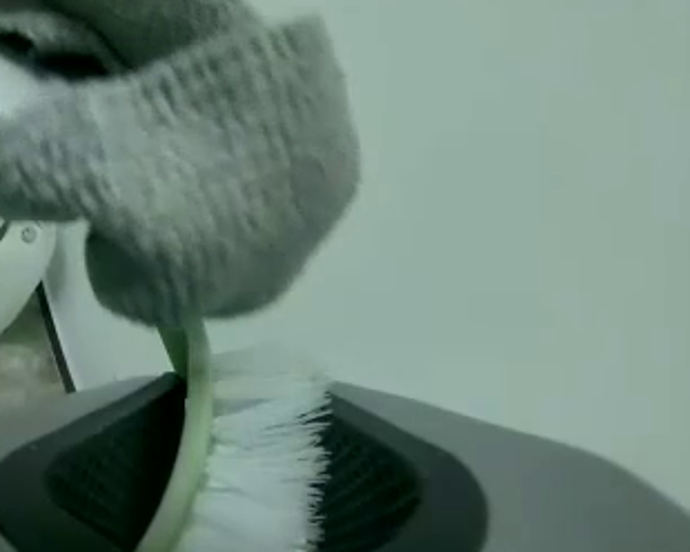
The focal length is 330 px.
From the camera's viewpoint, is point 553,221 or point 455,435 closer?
point 455,435

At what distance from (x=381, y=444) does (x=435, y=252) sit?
0.451m

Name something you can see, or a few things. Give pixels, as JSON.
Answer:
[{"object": "cloth", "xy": [156, 127]}, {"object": "toilet brush", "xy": [221, 533]}]

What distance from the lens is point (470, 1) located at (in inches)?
17.96

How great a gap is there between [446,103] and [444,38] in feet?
0.386

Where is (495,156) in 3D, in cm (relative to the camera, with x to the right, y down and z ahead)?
(22.2, -16.2, 47.0)

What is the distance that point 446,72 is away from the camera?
484 mm

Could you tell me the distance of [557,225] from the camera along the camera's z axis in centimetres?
44.5

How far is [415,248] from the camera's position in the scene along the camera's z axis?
51.9cm

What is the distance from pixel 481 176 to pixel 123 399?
506mm

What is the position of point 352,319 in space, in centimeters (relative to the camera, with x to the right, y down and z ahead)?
(1.3, 7.0, 55.9)

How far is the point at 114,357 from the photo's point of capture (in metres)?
0.833

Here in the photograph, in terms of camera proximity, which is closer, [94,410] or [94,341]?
[94,410]

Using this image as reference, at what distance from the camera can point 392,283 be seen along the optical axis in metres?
0.533

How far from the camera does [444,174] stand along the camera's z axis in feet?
1.633

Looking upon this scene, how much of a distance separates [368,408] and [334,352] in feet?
1.585

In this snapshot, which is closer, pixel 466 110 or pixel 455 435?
pixel 455 435

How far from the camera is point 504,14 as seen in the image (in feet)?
1.444
